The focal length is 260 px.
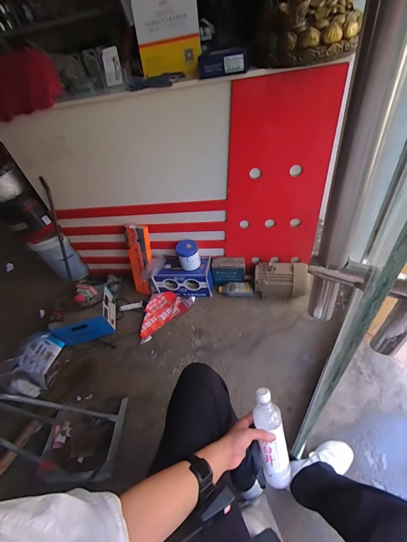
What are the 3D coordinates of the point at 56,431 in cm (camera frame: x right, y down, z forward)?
(-63.1, 69.5, 111.9)

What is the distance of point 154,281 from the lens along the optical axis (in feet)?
4.961

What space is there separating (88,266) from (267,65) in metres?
1.505

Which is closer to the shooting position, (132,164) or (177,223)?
(177,223)

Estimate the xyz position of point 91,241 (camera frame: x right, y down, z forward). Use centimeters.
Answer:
(-68.8, -18.0, 159.9)

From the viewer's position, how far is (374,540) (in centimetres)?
48.6

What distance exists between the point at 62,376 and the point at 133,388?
0.391 meters

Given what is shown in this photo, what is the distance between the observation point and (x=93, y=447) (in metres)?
1.086

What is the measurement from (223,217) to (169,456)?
101.5 cm

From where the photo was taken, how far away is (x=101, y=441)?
3.602 ft

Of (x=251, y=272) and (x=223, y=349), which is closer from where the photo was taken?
(x=223, y=349)

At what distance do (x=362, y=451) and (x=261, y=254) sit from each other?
3.069 ft

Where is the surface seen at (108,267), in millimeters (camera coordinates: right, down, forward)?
(-655, -23, 1786)

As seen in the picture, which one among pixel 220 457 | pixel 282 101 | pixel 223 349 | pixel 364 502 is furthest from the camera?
pixel 223 349

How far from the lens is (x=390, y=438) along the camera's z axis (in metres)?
0.960

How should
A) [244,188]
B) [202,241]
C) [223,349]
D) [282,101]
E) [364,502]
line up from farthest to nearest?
[202,241] > [223,349] > [244,188] > [282,101] > [364,502]

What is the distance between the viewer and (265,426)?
0.573 meters

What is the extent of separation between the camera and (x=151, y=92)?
94.7 cm

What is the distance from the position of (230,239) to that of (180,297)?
449 millimetres

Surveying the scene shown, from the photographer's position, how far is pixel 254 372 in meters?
1.207

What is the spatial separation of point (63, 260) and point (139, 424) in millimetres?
1105

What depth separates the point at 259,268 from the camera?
139.3 cm
